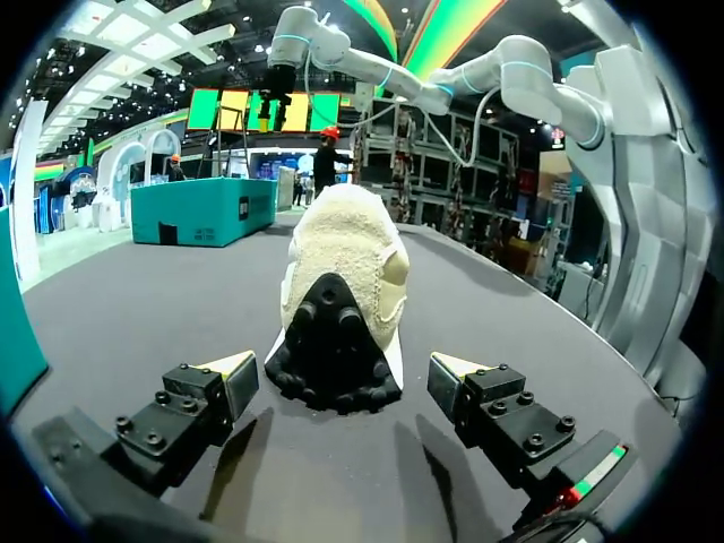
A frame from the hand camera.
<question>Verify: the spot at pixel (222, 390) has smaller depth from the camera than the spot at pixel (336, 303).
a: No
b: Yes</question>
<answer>b</answer>
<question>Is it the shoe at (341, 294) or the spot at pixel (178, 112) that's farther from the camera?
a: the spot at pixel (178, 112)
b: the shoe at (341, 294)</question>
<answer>a</answer>
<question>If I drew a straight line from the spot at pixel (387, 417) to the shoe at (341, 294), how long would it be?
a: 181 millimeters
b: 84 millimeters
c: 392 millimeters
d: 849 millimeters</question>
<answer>b</answer>
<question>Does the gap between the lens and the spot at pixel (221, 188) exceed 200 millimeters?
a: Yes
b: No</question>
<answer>a</answer>
